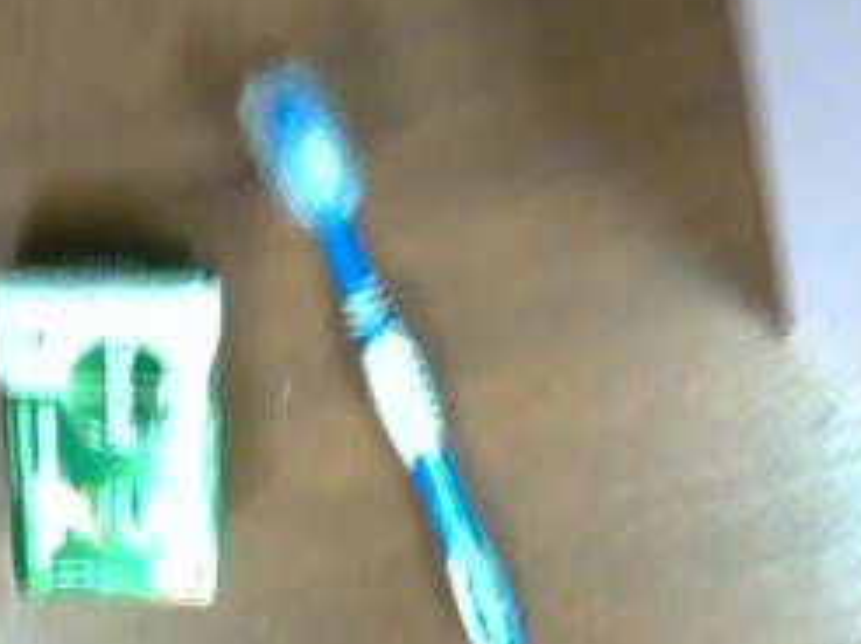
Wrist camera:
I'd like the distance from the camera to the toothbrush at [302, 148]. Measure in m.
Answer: It's 0.269 m away.
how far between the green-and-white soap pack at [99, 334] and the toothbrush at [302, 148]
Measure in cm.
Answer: Close to 6.6 cm.
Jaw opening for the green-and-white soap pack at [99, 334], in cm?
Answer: Somewhere near 5.2 cm.
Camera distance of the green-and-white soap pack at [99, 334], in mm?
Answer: I'd say 273 mm.
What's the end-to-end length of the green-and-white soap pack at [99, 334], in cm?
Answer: Roughly 8.7 cm.
